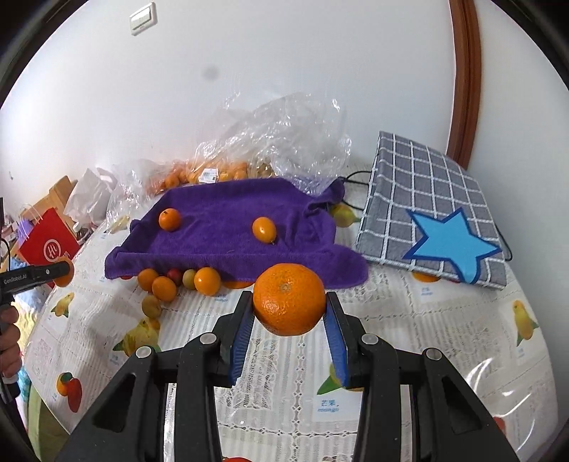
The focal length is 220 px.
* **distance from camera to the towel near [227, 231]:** 33.6 centimetres.
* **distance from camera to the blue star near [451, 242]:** 24.4 centimetres.
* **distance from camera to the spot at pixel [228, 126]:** 47.4 centimetres.
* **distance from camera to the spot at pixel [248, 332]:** 9.2 centimetres.
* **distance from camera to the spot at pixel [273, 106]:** 44.0 centimetres.
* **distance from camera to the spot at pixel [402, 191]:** 32.9 centimetres.
